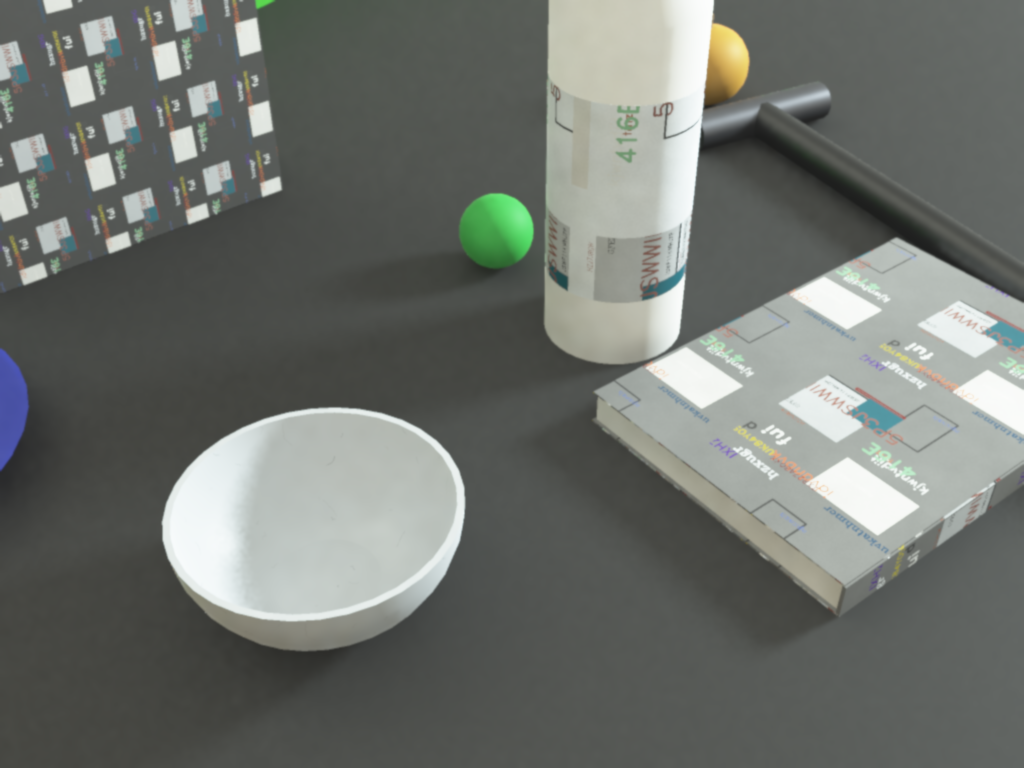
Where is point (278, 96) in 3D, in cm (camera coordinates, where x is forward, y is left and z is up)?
(89.2, 17.8, 21.9)

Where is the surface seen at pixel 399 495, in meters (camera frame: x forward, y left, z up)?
(0.527, 0.051, -0.050)

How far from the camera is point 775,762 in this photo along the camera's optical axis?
0.441 m

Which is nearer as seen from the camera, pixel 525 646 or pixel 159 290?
pixel 525 646

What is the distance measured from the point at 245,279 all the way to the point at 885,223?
0.396 m

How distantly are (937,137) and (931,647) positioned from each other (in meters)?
0.471

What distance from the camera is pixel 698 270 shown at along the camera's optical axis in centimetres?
70.2

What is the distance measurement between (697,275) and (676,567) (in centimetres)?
23.5

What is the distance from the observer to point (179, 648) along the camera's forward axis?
1.587 ft

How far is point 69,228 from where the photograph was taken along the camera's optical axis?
69.4cm

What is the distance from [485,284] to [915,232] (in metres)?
0.262

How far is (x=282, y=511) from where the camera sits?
0.529 meters

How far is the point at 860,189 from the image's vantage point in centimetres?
74.1

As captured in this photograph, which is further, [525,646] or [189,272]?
[189,272]

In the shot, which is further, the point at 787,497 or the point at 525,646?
the point at 787,497

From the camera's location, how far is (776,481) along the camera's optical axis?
0.532 meters

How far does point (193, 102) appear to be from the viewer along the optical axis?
0.706 m
